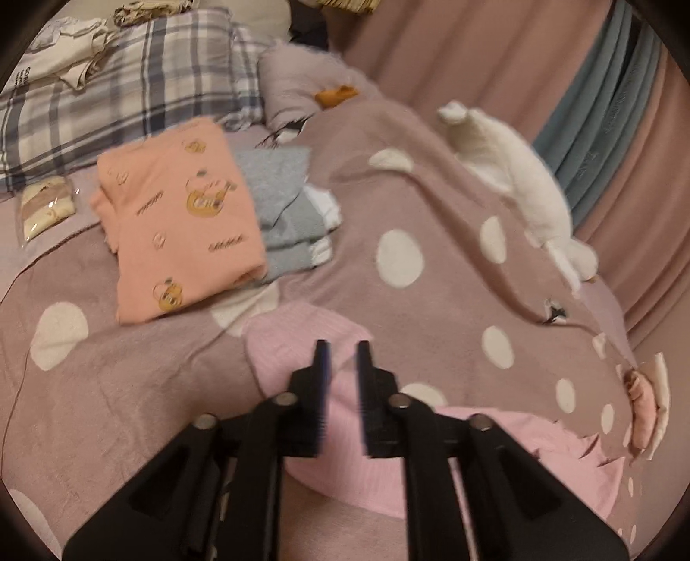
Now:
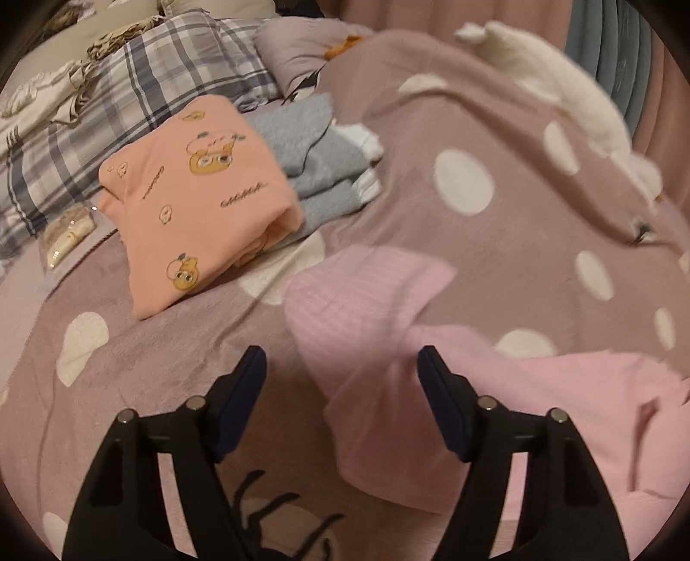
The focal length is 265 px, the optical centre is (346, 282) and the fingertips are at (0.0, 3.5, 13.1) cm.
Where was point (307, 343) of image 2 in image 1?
[262, 372]
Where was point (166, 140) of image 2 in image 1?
[167, 165]
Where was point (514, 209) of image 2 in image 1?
[437, 288]
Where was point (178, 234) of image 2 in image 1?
[168, 261]
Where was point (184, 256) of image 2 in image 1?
[171, 281]
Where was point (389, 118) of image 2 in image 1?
[354, 187]
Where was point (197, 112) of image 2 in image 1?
[198, 143]
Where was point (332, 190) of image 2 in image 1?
[293, 248]
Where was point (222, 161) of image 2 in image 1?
[214, 207]
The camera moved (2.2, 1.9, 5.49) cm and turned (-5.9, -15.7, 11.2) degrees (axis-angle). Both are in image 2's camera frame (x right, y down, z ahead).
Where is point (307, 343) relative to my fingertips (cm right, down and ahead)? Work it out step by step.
Same point in image 1: (262, 372)
Lens distortion: too large to triangulate
Estimated depth ~ 14.2 cm
Right of the camera ~ -2.2 cm
Down from the camera ~ 3.4 cm
From the fingertips = (right, down, depth) - fingertips = (-2.2, 3.4, 14.2) - (0.0, 3.5, 13.1) = (-2.2, -0.1, 1.1) cm
Would closing now pinch that exact spot? maybe
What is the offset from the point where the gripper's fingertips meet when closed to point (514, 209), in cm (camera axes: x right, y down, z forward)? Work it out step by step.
Same point in image 1: (437, 288)
Lens distortion: too large to triangulate
Estimated depth ~ 22.6 cm
Right of the camera ~ 17.4 cm
Down from the camera ~ -7.5 cm
From the fingertips = (right, down, depth) - fingertips = (17.4, -7.5, 22.6) - (0.0, 3.5, 13.1) = (17.4, -11.0, 9.5) cm
Would closing now pinch that exact spot? no
